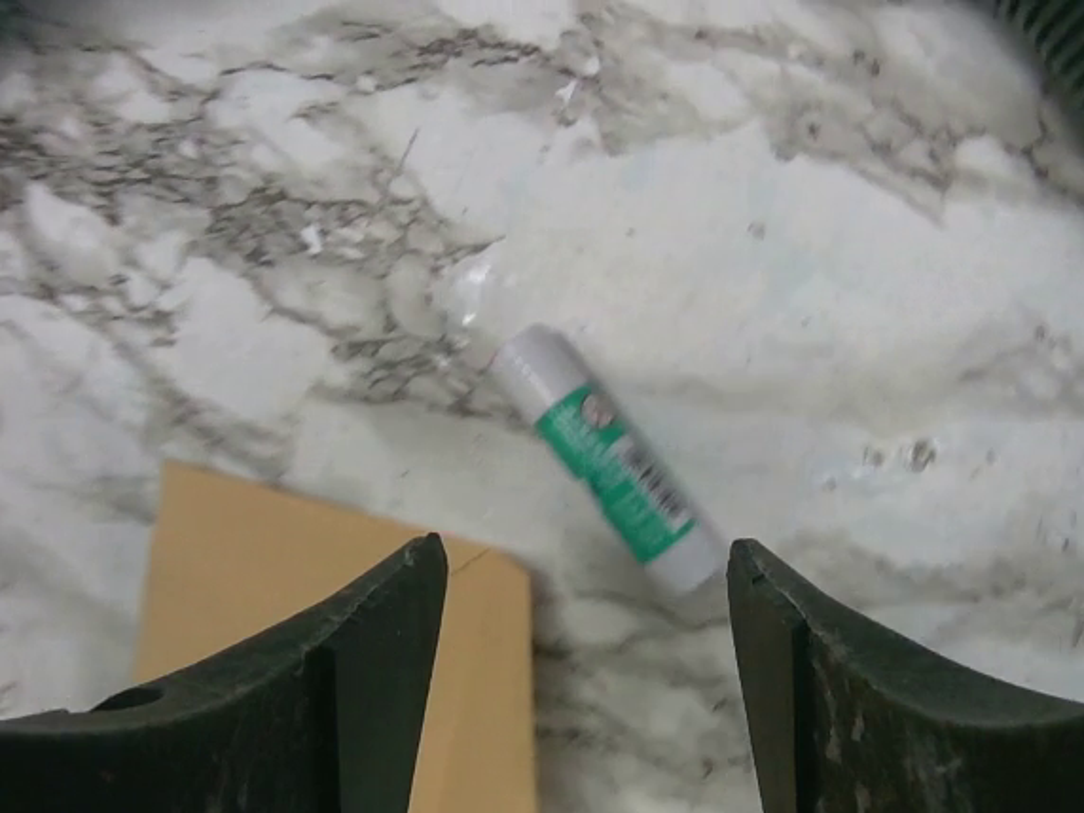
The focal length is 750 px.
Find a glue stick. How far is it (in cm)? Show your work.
Pixel: (541, 374)
Edges: (514, 338), (701, 582)
Size in the image = √((701 - 514)² + (582 - 338)²) = 307 px
True size ≈ 8.4 cm
Depth = focal length · true size / size in the image = 750 · 8.4 / 307 = 20.5 cm
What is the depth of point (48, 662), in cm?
24.9
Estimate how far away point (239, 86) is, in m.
0.221
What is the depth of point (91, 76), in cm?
22.8
